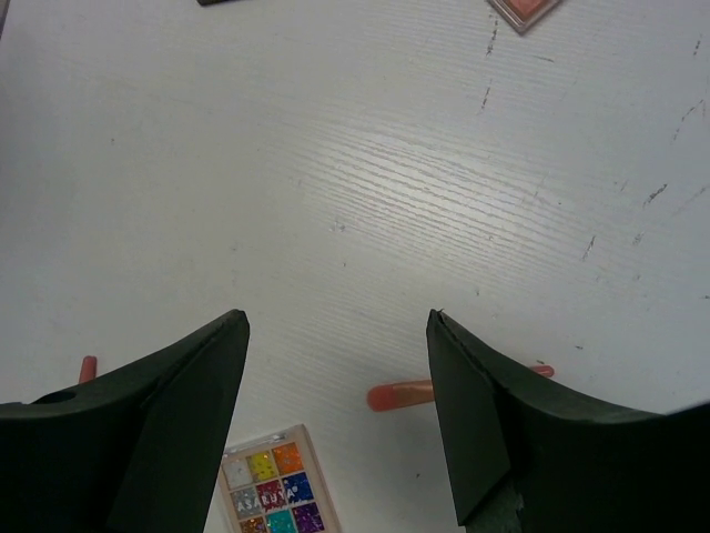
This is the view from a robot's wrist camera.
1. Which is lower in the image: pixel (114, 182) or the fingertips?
The fingertips.
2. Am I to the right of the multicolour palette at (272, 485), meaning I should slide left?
Yep.
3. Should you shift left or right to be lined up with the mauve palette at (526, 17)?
Right.
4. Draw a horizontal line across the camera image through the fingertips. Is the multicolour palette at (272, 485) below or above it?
Below.
